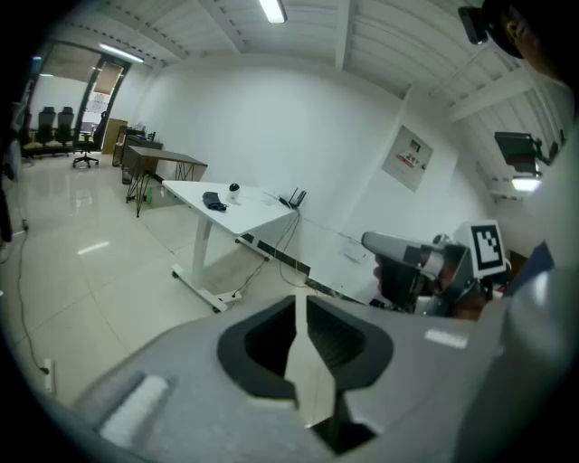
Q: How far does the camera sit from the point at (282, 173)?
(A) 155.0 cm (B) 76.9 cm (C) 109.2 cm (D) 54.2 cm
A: A
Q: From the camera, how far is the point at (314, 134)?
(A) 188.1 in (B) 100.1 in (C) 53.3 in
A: C
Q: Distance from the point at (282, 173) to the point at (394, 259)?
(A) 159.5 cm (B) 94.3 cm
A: A
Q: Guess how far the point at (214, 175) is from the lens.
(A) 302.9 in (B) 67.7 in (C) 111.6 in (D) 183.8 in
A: B
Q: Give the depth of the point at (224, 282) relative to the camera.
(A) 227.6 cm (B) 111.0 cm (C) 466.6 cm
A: B
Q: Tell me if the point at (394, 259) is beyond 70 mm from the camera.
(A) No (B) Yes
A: B
